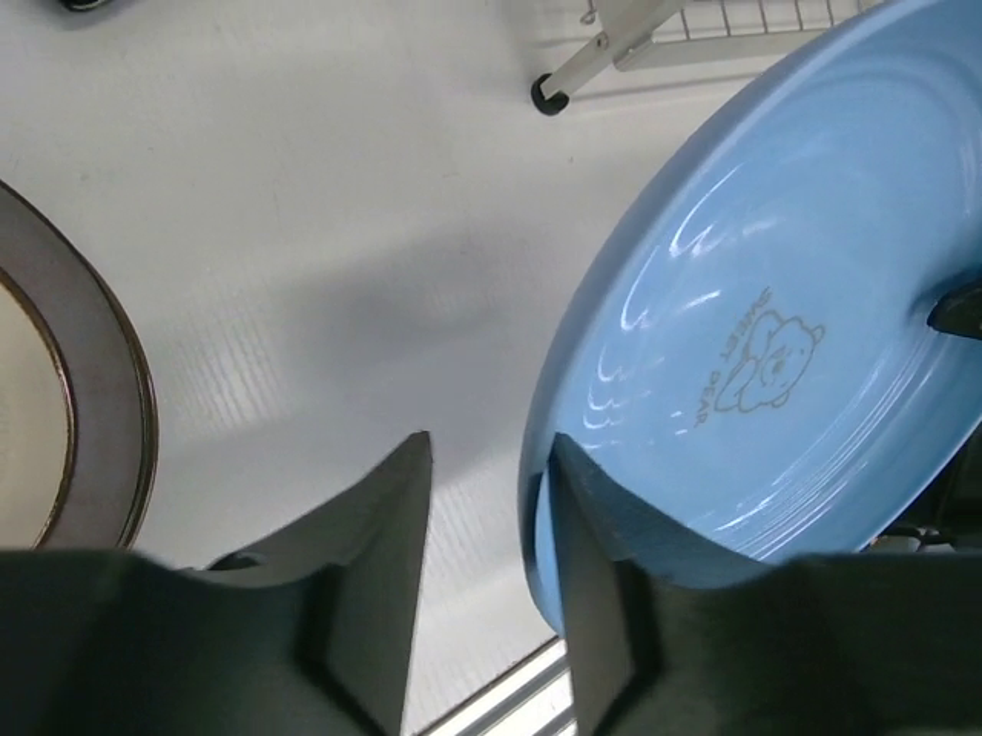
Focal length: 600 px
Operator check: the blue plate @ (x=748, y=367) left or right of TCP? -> right
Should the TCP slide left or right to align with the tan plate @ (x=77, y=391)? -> left
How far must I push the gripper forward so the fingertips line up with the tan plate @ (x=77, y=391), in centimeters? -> 5.4 cm
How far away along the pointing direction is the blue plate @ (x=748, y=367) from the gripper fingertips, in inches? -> 1.4 in
